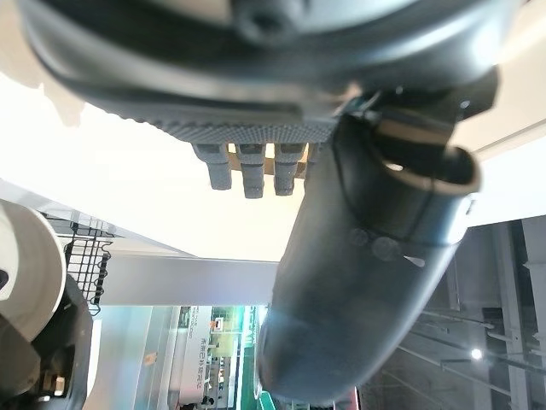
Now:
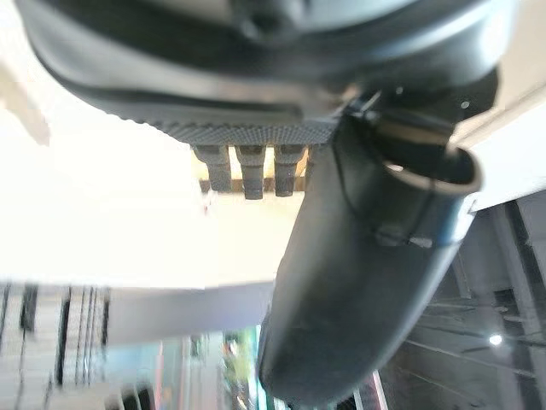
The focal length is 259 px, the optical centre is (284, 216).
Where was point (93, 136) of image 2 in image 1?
hidden
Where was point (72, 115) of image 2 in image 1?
hidden
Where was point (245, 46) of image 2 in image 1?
on the gripper
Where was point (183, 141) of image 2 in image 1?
on the gripper
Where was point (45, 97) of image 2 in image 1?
hidden
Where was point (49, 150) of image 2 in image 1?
hidden
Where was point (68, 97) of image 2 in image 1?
hidden
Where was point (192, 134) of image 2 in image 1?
on the gripper
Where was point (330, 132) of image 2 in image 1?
on the gripper
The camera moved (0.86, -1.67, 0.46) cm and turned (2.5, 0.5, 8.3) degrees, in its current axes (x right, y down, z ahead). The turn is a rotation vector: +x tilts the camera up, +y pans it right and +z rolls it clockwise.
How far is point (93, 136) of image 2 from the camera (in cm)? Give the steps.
Match in image 1: hidden, so can't triangulate
Estimated depth ≈ 19.3 cm
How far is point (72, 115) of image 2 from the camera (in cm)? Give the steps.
Match in image 1: hidden, so can't triangulate
Estimated depth ≈ 17.7 cm
